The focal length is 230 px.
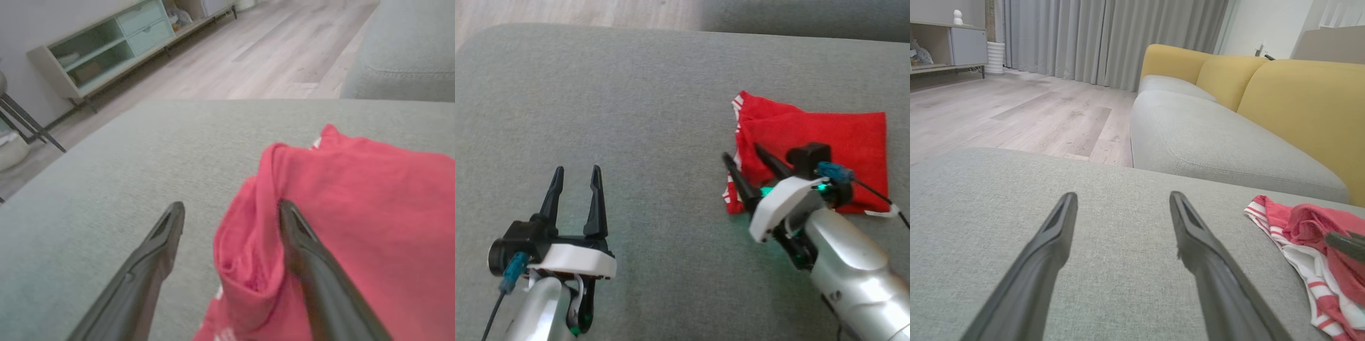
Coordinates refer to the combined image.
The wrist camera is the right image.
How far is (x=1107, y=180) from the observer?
33.5 cm

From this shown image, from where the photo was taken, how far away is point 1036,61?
3.336 metres

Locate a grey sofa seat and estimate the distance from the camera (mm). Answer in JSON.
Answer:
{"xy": [1211, 142], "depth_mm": 668}

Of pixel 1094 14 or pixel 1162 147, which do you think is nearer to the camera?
pixel 1162 147

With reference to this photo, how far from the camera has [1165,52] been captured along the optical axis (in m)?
2.621

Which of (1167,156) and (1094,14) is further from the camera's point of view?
(1094,14)

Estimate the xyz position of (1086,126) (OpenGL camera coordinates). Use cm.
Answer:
(-37.6, 32.3, -167.9)

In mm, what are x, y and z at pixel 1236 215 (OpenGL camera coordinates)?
(128, -59, -307)

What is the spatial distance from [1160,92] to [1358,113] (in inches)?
35.29

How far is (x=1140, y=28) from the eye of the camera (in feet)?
10.485

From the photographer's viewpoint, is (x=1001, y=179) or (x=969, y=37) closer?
(x=1001, y=179)

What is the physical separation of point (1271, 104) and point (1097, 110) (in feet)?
4.613

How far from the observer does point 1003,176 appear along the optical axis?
0.296m

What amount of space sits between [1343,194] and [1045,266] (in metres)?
0.841

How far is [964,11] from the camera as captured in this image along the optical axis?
2331 mm

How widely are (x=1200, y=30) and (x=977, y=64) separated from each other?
9.119 ft

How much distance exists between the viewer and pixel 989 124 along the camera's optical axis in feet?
4.481

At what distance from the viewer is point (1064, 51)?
328.9 centimetres
